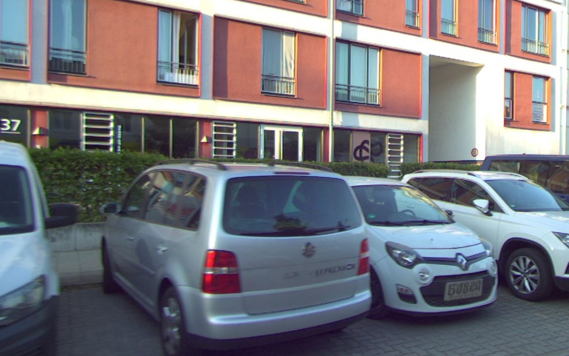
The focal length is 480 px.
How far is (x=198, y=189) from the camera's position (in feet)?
12.5

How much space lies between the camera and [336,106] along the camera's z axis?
62.0 feet

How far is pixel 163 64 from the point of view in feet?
54.5

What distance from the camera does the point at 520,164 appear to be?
29.1 feet

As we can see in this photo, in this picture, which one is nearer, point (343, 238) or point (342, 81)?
point (343, 238)

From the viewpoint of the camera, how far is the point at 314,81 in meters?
18.6

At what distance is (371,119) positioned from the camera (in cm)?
1959

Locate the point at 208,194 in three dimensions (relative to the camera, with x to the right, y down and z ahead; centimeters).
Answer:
(-56, 12, 370)

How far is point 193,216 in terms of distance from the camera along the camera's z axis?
3708 mm

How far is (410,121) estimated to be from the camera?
20404 millimetres

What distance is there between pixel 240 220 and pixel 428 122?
2308cm

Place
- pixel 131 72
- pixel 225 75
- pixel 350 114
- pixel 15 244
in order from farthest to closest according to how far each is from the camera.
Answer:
pixel 350 114 → pixel 225 75 → pixel 131 72 → pixel 15 244

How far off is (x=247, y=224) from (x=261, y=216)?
4.4 inches

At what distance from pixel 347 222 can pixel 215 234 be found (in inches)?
47.1

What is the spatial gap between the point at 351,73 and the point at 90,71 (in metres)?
9.47

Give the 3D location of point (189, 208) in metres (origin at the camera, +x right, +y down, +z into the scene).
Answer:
(-0.69, 0.22, 3.64)

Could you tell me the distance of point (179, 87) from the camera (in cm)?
1658

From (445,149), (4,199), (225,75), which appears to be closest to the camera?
(4,199)

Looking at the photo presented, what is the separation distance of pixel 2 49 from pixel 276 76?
835 cm

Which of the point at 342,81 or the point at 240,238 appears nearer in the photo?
the point at 240,238

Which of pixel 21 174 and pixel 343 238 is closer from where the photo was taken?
pixel 343 238

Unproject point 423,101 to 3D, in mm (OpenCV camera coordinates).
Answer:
(6198, -3308, 20647)

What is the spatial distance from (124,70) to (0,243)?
527 inches
